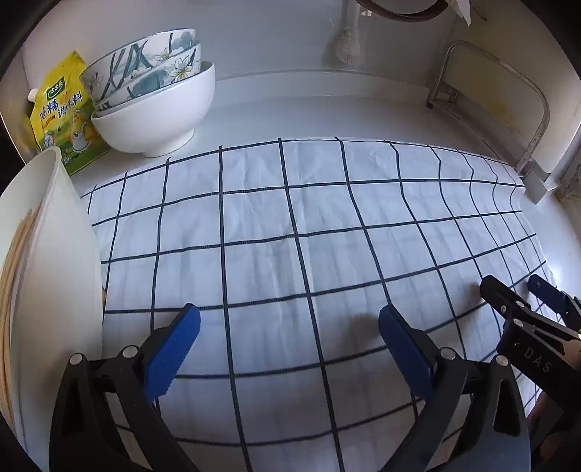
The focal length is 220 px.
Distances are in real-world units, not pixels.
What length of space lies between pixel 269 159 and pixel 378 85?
0.892ft

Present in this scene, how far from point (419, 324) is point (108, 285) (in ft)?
0.684

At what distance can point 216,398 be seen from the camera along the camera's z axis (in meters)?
0.089

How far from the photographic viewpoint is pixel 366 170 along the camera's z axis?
160 mm

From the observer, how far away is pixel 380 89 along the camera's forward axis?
0.907 feet

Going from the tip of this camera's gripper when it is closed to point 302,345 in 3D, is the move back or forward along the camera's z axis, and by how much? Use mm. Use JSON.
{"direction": "back", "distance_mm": 24}

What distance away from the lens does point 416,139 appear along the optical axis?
22.7 centimetres

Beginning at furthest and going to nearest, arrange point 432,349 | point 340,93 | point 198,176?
point 340,93 → point 198,176 → point 432,349

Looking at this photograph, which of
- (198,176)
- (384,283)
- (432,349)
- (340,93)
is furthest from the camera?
(340,93)

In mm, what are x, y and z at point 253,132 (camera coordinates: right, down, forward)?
(-39, -118, 213)

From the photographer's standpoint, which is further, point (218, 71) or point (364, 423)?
point (218, 71)

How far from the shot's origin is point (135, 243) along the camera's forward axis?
0.133 metres

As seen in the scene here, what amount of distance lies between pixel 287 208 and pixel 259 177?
0.032 metres

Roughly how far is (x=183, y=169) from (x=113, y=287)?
0.104m

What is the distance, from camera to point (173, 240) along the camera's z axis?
0.134 m

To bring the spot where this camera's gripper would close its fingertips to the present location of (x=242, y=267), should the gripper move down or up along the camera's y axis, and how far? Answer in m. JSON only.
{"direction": "up", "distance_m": 0.021}

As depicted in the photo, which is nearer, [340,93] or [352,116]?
[352,116]

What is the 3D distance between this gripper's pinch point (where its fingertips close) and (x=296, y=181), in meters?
0.084

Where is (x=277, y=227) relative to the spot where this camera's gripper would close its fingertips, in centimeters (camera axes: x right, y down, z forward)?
(-0.8, -4.5, 1.2)

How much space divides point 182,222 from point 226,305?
0.067 meters

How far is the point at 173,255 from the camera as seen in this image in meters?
0.130

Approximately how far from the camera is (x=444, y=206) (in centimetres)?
16.1

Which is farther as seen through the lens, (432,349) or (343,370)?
(343,370)

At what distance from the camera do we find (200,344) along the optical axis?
0.104 meters

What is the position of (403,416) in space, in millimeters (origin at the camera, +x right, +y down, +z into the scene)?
(62, 95, 83)

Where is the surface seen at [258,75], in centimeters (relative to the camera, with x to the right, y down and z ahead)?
(-4.2, -22.2, 23.0)

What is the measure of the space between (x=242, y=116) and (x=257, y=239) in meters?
0.181
